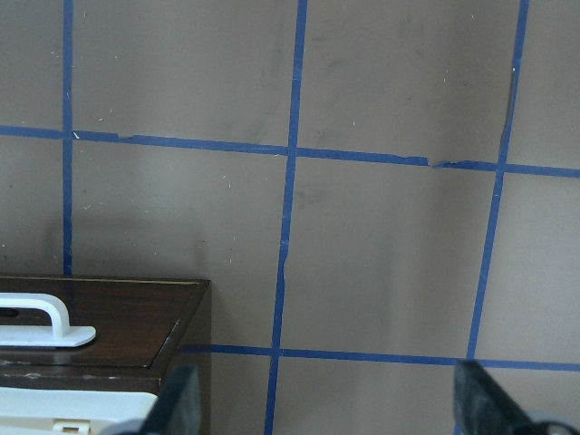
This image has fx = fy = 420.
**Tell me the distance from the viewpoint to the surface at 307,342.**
Approximately 0.503 m

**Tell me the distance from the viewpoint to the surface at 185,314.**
Approximately 0.389 m

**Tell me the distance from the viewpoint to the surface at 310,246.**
Approximately 0.484 m

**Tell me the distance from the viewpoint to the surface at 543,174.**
Approximately 0.478 m

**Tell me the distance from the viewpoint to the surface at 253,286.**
Approximately 0.490 m

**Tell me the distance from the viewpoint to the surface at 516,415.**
Approximately 0.110 m

